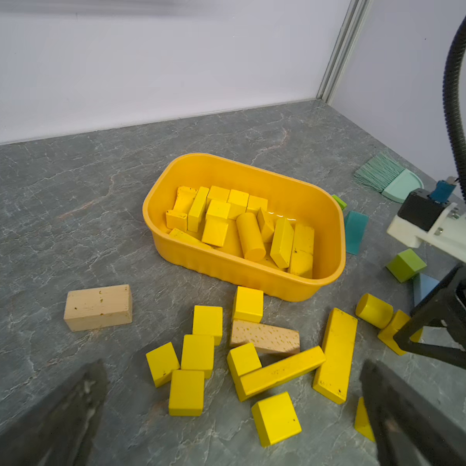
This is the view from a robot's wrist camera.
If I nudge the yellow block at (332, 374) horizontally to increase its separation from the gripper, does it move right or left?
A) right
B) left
A)
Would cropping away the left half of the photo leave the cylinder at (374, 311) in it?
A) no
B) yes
B)
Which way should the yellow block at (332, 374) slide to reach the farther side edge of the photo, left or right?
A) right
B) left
B)
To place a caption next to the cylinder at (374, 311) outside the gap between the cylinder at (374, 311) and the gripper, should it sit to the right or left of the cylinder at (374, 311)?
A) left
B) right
B)
